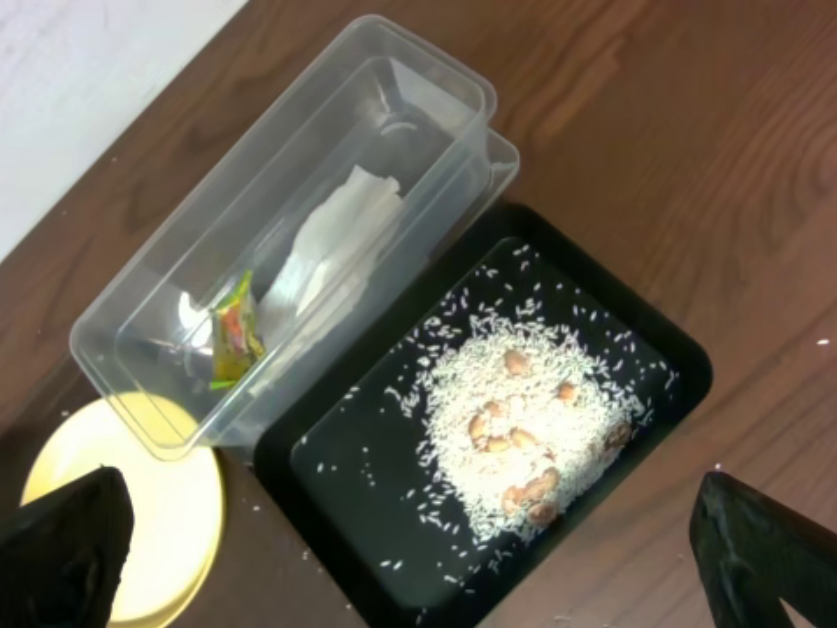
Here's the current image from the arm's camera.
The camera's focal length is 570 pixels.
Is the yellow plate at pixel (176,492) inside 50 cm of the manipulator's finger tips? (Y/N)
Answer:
Y
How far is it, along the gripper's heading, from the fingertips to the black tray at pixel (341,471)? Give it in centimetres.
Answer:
26.3 cm
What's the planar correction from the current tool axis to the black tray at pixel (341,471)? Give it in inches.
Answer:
left by 1.9 in; down by 8.3 in
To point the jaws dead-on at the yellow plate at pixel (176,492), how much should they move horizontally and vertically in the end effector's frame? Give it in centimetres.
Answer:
left by 18.1 cm; down by 24.2 cm
